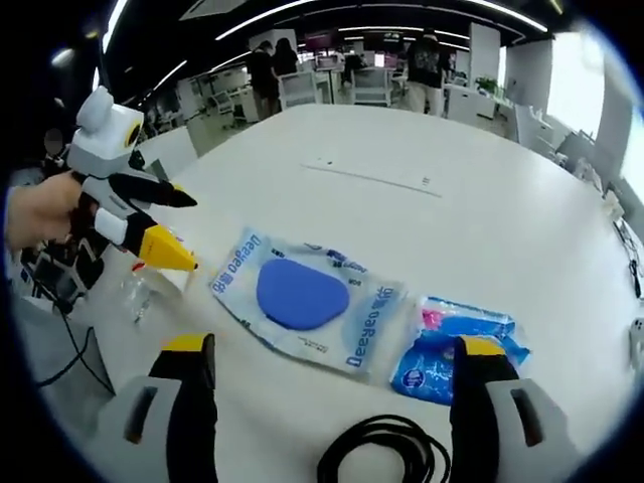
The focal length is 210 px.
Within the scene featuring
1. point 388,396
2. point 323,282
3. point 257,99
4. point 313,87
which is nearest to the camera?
point 388,396

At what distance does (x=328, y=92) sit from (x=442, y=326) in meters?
3.68

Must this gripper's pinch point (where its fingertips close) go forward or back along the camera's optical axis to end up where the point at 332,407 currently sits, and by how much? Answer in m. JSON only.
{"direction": "forward", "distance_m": 0.025}

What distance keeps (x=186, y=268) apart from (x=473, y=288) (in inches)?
11.64

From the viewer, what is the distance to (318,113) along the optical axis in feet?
2.45

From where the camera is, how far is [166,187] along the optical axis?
7.96 inches

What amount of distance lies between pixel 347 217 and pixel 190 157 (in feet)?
6.88

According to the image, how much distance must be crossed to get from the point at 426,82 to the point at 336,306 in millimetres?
2495

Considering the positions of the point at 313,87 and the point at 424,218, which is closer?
the point at 424,218

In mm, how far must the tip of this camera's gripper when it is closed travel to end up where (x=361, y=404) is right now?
93

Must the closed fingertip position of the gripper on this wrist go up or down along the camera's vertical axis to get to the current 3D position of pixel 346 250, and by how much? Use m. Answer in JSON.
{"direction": "up", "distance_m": 0.050}

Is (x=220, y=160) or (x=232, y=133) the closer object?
(x=220, y=160)

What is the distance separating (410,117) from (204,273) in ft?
2.65

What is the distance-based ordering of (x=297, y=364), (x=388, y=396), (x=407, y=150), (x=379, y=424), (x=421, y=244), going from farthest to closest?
(x=407, y=150), (x=421, y=244), (x=297, y=364), (x=388, y=396), (x=379, y=424)

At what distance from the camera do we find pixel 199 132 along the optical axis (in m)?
3.78

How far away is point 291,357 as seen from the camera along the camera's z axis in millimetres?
188

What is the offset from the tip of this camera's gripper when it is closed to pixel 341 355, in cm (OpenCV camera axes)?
(-0.2, 4.4, 4.7)

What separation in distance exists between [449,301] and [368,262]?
10.9 cm

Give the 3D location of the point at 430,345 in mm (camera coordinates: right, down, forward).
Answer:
(87, 88, 158)

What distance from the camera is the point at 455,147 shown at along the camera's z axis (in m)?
0.47

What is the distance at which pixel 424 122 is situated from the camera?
0.62 meters

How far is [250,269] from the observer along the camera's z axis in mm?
256

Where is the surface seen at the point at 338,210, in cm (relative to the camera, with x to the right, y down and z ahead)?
(1.1, -5.3, 32.3)

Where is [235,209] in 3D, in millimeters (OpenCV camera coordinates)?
(-173, -65, 355)

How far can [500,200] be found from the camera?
31.4 centimetres

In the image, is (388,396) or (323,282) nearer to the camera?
(388,396)

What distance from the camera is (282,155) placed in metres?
0.49
